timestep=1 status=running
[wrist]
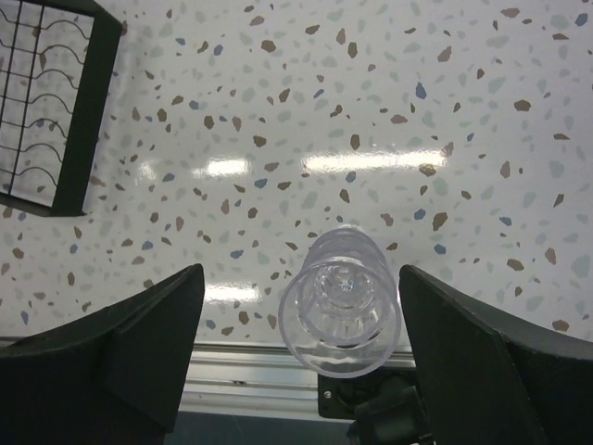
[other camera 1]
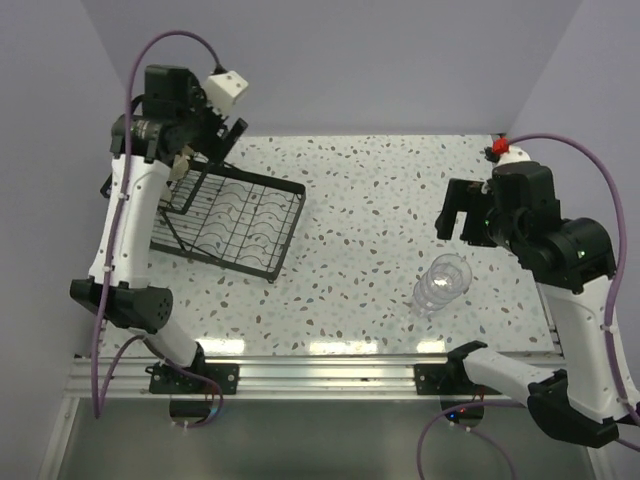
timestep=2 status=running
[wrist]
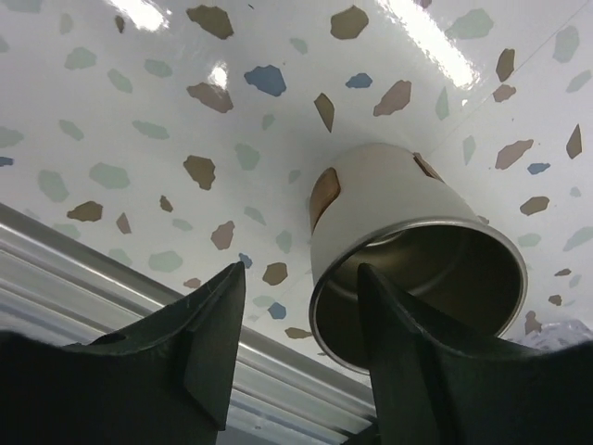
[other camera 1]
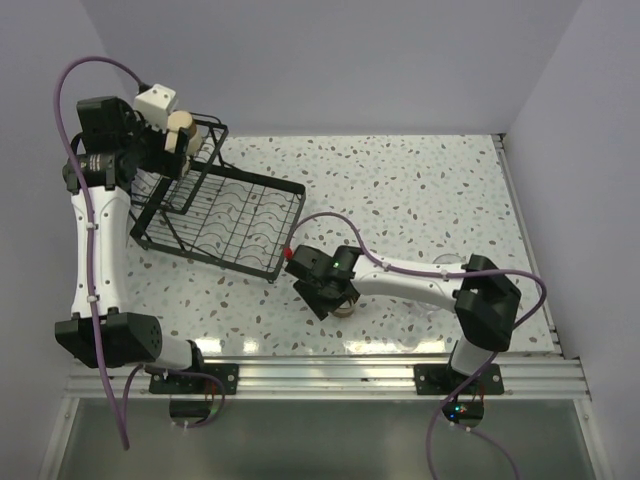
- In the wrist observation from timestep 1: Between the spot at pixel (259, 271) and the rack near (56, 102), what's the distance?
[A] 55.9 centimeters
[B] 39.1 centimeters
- [B] 39.1 centimeters
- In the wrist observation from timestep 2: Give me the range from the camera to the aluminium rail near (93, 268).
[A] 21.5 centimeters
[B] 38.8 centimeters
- [A] 21.5 centimeters
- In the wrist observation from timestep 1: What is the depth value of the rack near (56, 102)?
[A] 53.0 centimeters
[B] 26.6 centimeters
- [A] 53.0 centimeters
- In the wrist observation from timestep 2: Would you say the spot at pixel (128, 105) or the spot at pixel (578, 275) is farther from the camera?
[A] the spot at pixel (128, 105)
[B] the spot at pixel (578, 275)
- [B] the spot at pixel (578, 275)
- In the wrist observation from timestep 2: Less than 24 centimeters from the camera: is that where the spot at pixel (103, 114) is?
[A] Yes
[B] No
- [A] Yes
